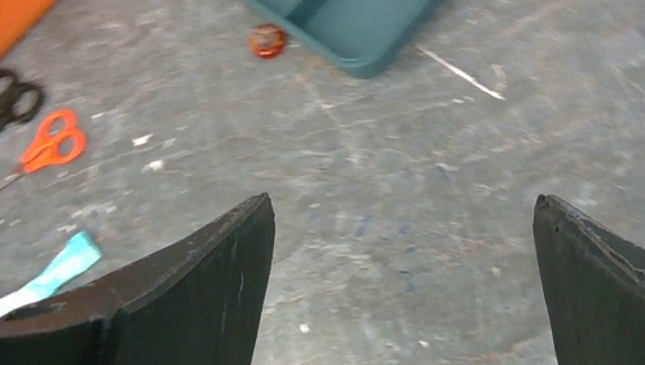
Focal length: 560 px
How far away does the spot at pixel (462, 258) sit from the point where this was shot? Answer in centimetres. roughly 32.5 cm
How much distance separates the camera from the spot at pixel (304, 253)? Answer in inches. roughly 14.1 in
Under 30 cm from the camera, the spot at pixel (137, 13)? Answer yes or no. no
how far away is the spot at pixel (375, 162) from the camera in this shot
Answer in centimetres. roughly 36.0 cm
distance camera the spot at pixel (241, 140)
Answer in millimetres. roughly 397 mm
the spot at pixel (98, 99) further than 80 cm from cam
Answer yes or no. no
